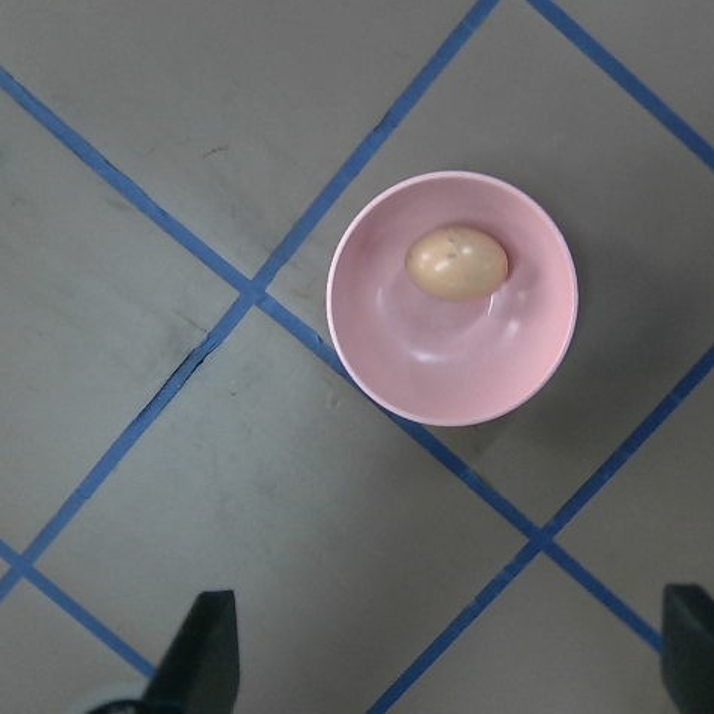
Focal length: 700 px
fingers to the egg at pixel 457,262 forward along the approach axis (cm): 21.9
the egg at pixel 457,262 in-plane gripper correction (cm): right: 2.3 / up: 8.4
